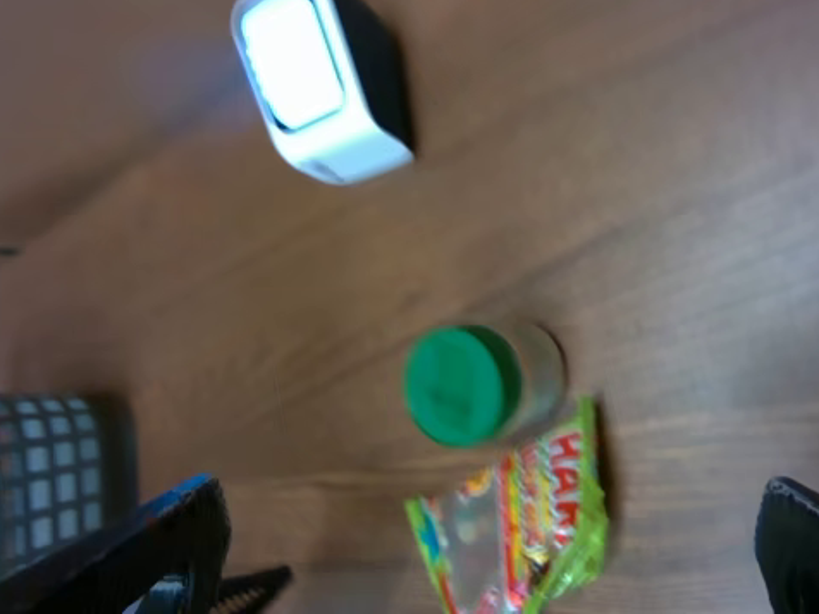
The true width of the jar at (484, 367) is 6.1 cm.
